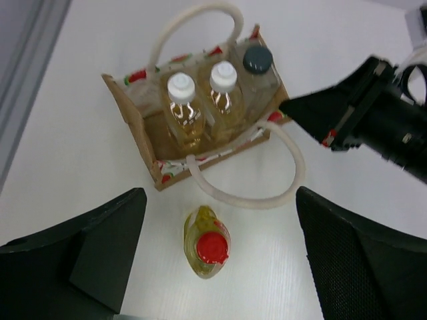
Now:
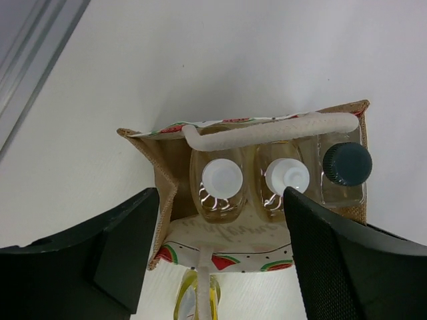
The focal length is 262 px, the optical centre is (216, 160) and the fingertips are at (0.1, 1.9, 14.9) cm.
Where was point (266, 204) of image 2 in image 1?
[217, 103]
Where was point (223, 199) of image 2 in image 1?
[186, 105]
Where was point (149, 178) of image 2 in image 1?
[135, 159]
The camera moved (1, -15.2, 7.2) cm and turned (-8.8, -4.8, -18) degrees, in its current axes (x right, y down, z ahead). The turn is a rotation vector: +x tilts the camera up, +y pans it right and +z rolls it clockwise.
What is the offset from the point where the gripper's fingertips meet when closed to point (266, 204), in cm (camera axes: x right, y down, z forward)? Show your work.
In image 1: (217, 103)
Lens distortion: small
With the camera's turn undone = (217, 103) rotated by (8.8, 4.8, 18) degrees = (264, 66)
Disparity in y = 66 - 204 = -138 px
Pixels from centre = 66 - 160 = -94 px
Depth = (focal length * move down - pixels from centre * move ahead) / disparity = (262 * (-15.2) - (-94) * 7.2) / (-138) = (-3982.4 - (-676.8)) / (-138) = -3305.6 / (-138) = 24.0 cm
Right of the camera = (x - centre x) * depth / focal length = (266 - 216) * 24.0 / 262 = 4.6 cm
Down from the camera = (y - centre y) * depth / focal length = (204 - 160) * 24.0 / 262 = 4.0 cm
Offset = (right, down, depth) - fingertips = (4.6, 4.0, 24.0) - (0.1, 1.9, 14.9) = (4.5, 2.1, 9.1) cm
Between the fingers? no
